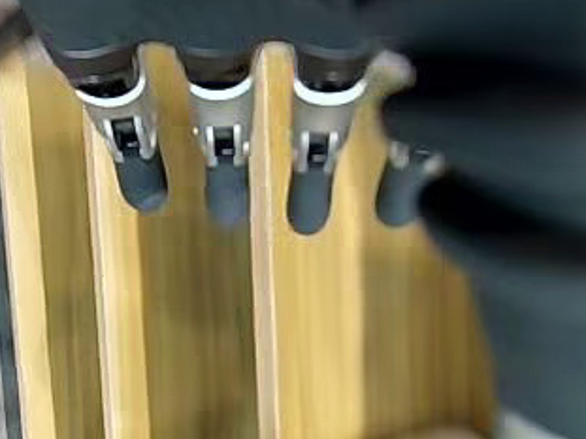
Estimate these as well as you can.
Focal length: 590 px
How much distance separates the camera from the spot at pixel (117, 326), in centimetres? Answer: 44.9 cm
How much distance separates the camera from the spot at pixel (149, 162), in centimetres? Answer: 17.1 cm
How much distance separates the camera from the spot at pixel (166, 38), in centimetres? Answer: 9.4 cm
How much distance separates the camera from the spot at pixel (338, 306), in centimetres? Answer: 37.2 cm
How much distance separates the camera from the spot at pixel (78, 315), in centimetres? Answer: 60.6 cm
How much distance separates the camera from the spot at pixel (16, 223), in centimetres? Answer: 58.9 cm
